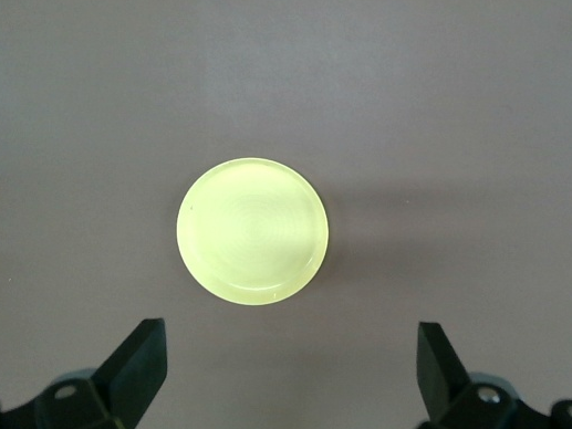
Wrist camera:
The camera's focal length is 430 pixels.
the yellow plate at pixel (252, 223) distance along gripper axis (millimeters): 371
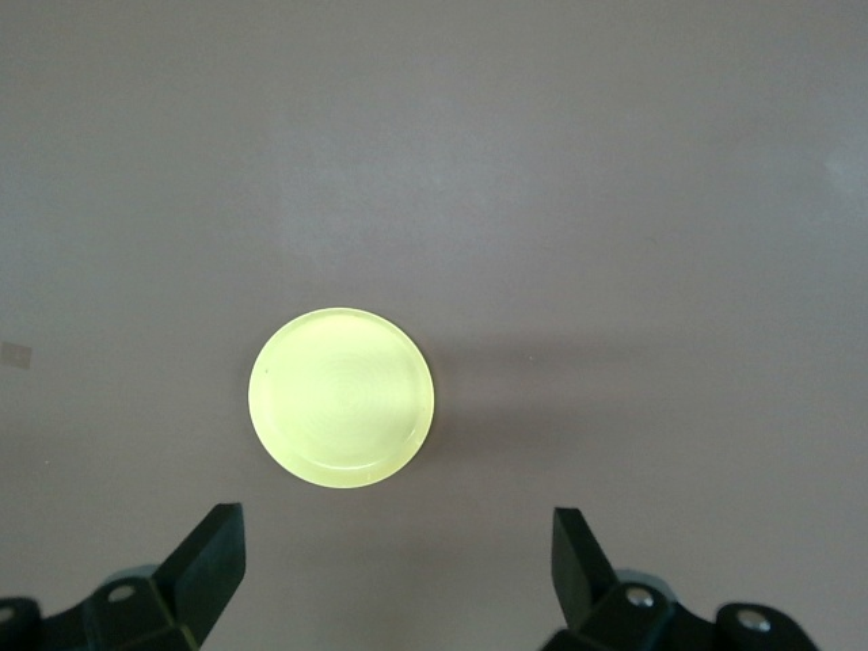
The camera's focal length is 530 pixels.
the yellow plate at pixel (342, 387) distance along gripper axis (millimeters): 373
